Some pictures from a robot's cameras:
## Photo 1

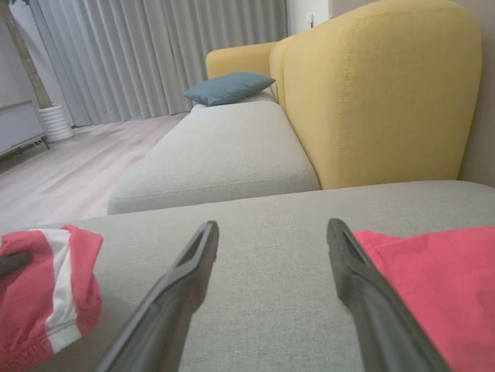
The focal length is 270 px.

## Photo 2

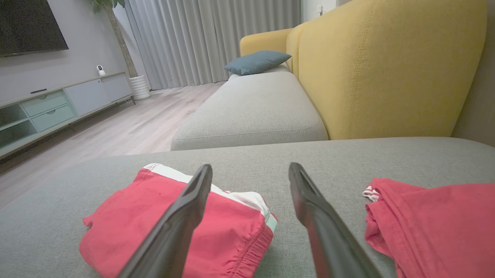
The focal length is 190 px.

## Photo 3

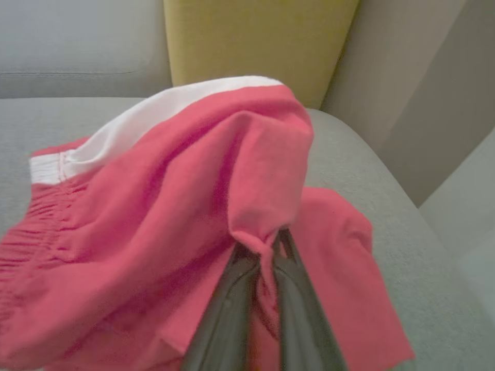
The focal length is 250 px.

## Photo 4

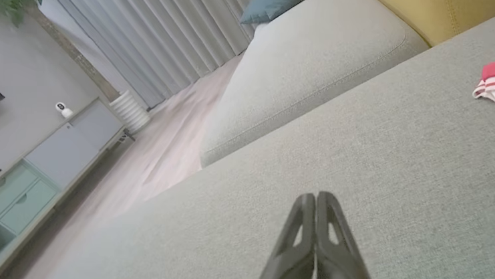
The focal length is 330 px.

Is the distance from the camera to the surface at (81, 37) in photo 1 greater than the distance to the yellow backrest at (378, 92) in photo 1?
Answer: Yes
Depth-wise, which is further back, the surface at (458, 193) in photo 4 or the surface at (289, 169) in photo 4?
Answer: The surface at (289, 169) in photo 4
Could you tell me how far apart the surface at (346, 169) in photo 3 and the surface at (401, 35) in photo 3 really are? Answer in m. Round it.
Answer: 0.2 m
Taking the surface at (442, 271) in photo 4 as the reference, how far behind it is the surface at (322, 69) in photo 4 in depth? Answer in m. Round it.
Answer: 0.5 m
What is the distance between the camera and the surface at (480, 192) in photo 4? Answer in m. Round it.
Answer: 0.2 m
